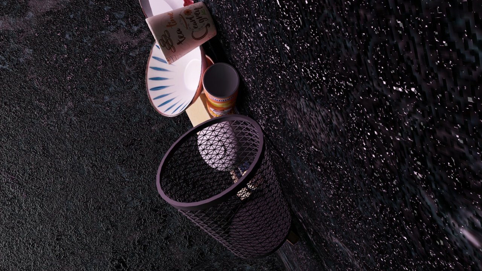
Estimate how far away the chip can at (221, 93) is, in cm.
67.9
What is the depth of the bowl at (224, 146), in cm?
80.8
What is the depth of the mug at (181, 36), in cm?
59.6
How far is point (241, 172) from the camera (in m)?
1.175
